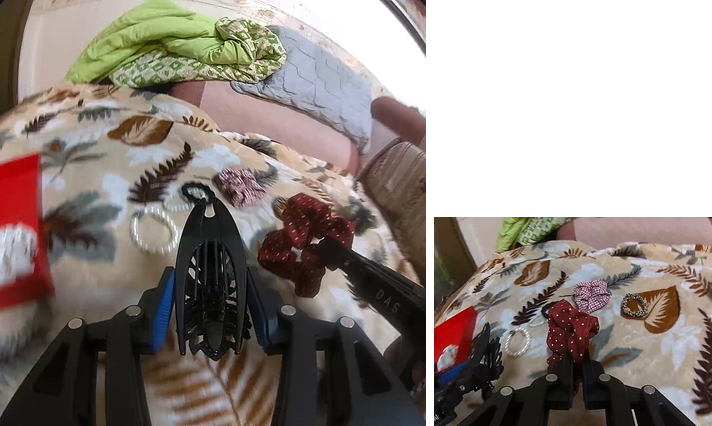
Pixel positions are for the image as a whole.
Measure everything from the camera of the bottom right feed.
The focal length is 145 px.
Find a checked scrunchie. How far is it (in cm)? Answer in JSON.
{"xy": [592, 294], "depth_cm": 29.3}
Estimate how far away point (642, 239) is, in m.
0.45
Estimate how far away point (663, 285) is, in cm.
30.1
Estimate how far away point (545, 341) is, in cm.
26.2
